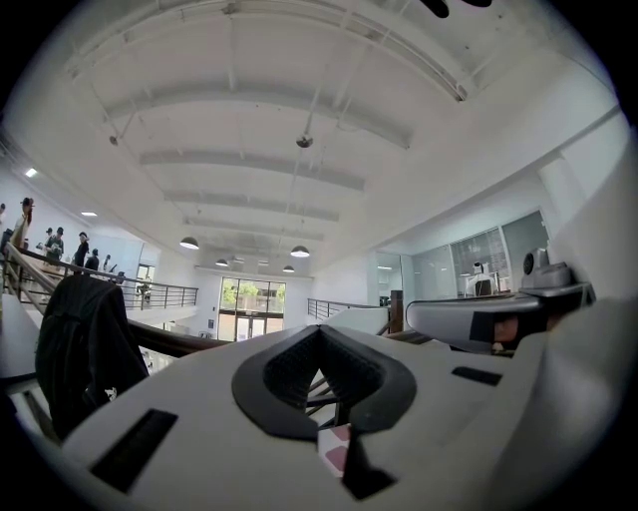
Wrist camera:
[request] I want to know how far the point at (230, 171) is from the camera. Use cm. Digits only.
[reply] 275
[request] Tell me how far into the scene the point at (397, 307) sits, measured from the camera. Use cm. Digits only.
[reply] 209
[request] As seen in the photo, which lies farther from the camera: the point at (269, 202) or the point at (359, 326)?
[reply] point at (269, 202)
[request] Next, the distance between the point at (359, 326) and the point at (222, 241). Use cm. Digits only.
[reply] 563
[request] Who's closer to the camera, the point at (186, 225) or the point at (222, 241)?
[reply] point at (186, 225)
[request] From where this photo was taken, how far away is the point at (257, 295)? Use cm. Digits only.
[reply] 592
